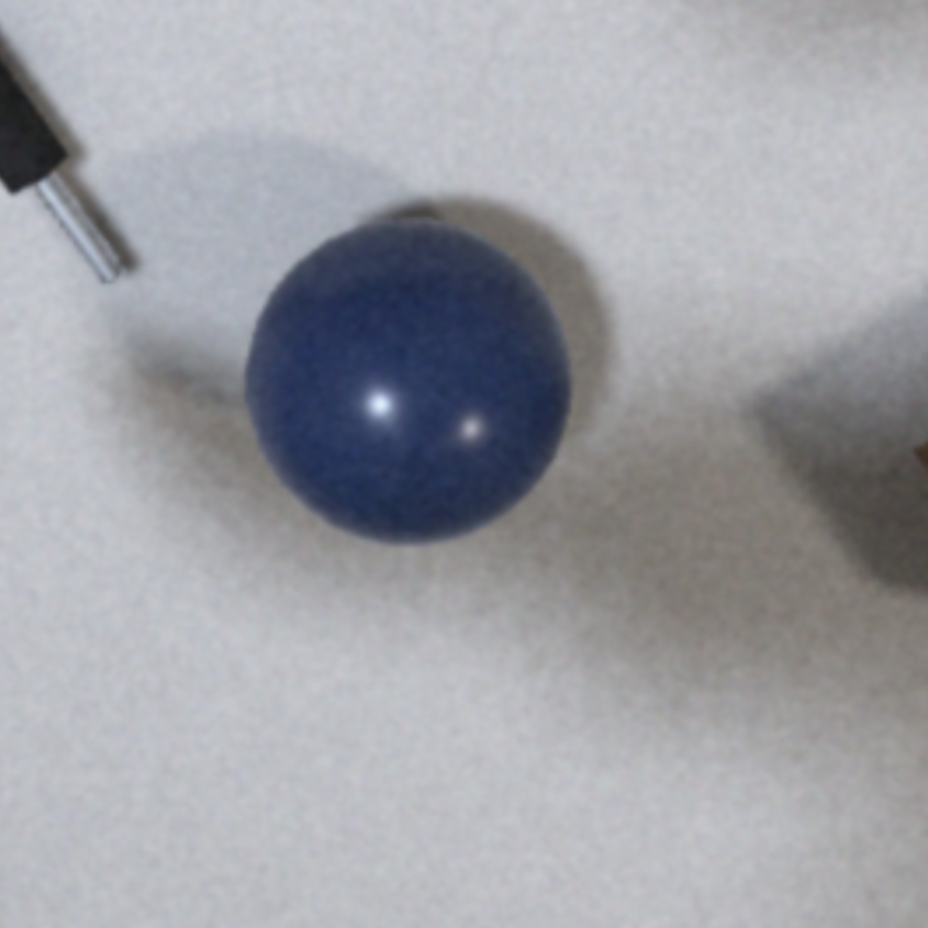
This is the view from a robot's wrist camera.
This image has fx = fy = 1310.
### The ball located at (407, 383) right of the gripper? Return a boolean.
True

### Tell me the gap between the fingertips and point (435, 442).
Approx. 6.5 centimeters

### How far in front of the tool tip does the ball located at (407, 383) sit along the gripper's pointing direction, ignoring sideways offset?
Approx. 6.2 centimeters

